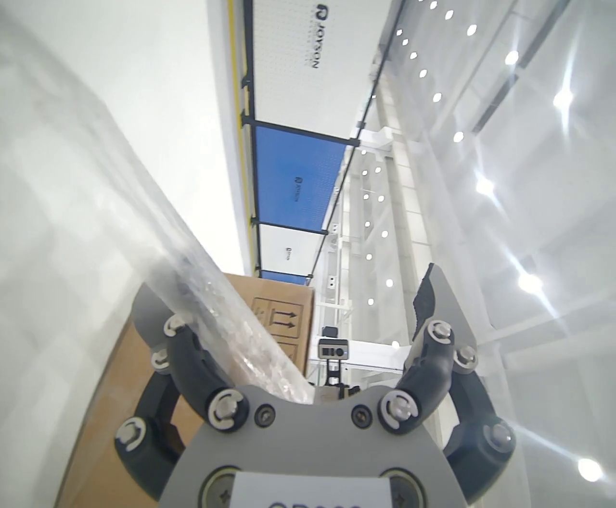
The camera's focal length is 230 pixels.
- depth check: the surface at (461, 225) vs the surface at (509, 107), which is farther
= surface at (461, 225)
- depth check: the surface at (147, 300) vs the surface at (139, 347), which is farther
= surface at (139, 347)
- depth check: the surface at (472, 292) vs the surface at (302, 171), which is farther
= surface at (472, 292)
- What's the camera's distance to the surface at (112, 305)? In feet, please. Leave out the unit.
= 0.6
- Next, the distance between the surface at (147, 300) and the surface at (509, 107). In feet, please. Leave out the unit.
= 18.3
